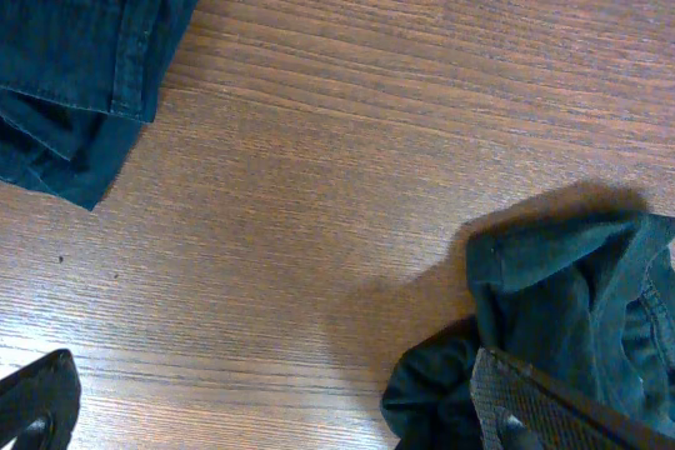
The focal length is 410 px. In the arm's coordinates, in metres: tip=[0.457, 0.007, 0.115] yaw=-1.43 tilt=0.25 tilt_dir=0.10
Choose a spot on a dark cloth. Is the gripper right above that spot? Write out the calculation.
Dark cloth: at (23, 79)
Spot straight below the gripper: (274, 242)
Error right in the picture ≈ -0.100 m
Error up in the picture ≈ 0.075 m
Picture right, in the arm's axes = (cos(yaw), sin(yaw)) = (cos(-1.43), sin(-1.43)) = (0.140, -0.990)
Picture up, in the arm's axes = (-sin(yaw), cos(yaw)) = (0.990, 0.140)
Move = error right × picture right + error up × picture up = -0.100 × (0.140, -0.990) + 0.075 × (0.990, 0.140) = (0.060, 0.110) m
New position = tip + move = (0.457, 0.007) + (0.060, 0.110) = (0.517, 0.117) m
Distance to move = √(0.060² + 0.110²) = 0.125 m
Lined up (within 0.02 m)? 0.125 ≥ 0.02, so no
